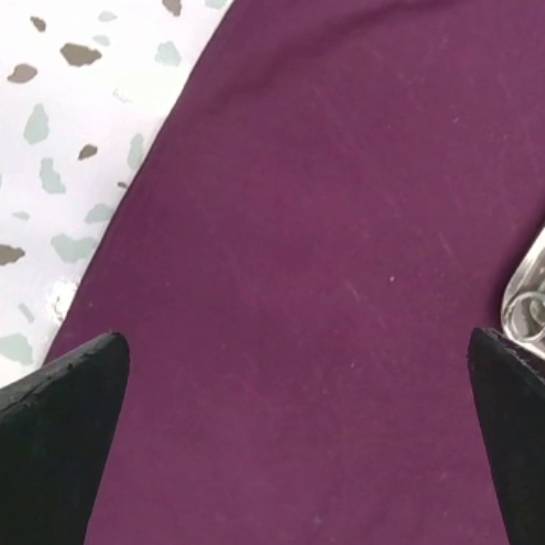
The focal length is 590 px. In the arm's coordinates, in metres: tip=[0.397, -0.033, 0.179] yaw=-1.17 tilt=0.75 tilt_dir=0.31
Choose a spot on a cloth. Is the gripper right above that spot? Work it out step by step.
Cloth: at (431, 43)
Where the gripper would land: (286, 258)
Offset right in the image ~ 0.075 m
Offset up in the image ~ 0.110 m
Image right, in the arm's axes = (cos(yaw), sin(yaw)) = (cos(-1.17), sin(-1.17)) = (0.390, -0.921)
Image up, in the arm's axes = (-sin(yaw), cos(yaw)) = (0.921, 0.390)
Move = offset right * image right + offset up * image up = 0.075 * (0.390, -0.921) + 0.110 * (0.921, 0.390) = (0.131, -0.026) m
New position = tip + move = (0.397, -0.033) + (0.131, -0.026) = (0.528, -0.059) m
Distance to move = sqrt(0.131**2 + (-0.026)**2) = 0.134 m
Lined up (within 0.02 m)? 0.134 >= 0.02, so no
